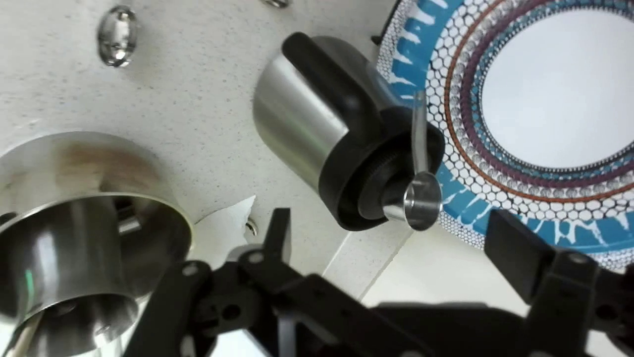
The physical width of the kettle comes out to 12.8 centimeters.
The distance between the camera and the kettle comes out to 31.2 centimeters.
